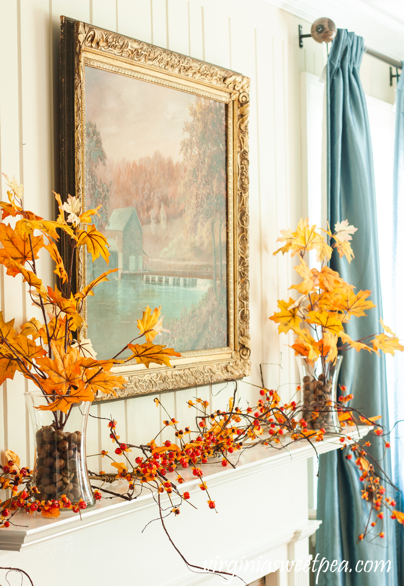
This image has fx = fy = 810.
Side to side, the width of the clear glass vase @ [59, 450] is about 0.10 m.
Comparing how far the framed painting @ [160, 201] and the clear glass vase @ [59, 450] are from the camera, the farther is the framed painting.
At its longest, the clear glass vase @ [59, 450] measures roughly 0.23 m.
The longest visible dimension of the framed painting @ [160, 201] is 0.86 m.
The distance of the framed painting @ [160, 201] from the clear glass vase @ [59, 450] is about 0.67 m.
